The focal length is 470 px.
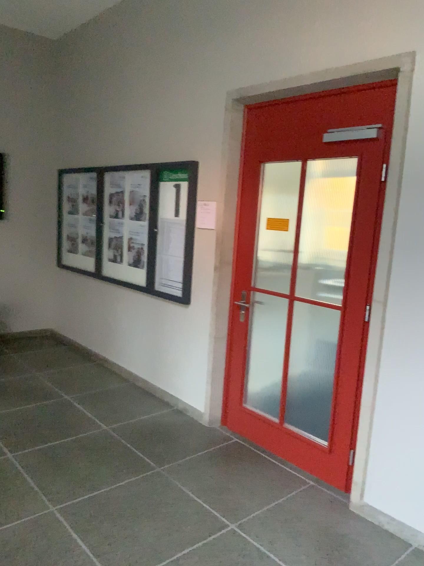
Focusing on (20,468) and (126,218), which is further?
(126,218)

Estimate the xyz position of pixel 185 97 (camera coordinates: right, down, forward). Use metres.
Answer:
(-0.20, -1.41, 3.69)

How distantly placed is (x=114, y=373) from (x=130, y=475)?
1.77 metres

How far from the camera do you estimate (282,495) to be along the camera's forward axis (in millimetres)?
2732

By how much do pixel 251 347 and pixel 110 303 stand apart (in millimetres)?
1731

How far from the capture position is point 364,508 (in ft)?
8.52

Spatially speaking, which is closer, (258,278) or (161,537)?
(161,537)

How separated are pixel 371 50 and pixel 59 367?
12.3 feet

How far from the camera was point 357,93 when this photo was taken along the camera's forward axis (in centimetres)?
264

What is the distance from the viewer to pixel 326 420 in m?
2.92

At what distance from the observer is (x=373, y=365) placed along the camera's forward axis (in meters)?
2.54

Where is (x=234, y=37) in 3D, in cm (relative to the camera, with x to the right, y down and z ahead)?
(16, -166, 327)

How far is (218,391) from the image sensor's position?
356 cm

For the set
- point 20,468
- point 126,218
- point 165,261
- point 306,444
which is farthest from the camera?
point 126,218

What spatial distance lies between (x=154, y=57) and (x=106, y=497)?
3384 mm

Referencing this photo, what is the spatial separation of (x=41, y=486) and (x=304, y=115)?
2.72 m

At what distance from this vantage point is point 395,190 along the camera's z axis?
2396 mm

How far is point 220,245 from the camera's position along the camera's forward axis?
3.42m

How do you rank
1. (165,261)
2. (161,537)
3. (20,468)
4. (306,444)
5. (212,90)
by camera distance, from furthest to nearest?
(165,261)
(212,90)
(306,444)
(20,468)
(161,537)

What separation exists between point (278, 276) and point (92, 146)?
237 centimetres

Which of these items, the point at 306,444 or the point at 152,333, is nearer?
the point at 306,444

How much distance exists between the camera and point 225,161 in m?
3.35

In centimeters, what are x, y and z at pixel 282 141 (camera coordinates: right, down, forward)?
(47, -89, 308)
